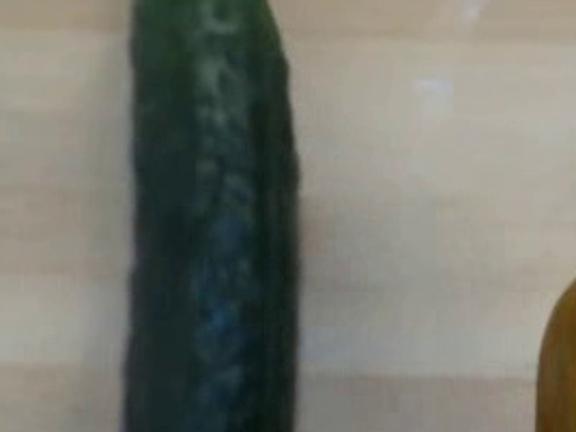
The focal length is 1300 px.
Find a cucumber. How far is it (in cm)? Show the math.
Pixel: (200, 357)
Endpoints: (125, 362), (295, 369)
Size in the image = √((295 - 125)² + (369 - 362)²) = 170 px
Real size ≈ 3.7 cm
Distance = focal length × real size / size in the image = 1300 × 3.7 / 170 = 28.3 cm
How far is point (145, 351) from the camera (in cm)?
28.5
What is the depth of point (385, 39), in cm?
35.5
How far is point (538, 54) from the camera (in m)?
0.353
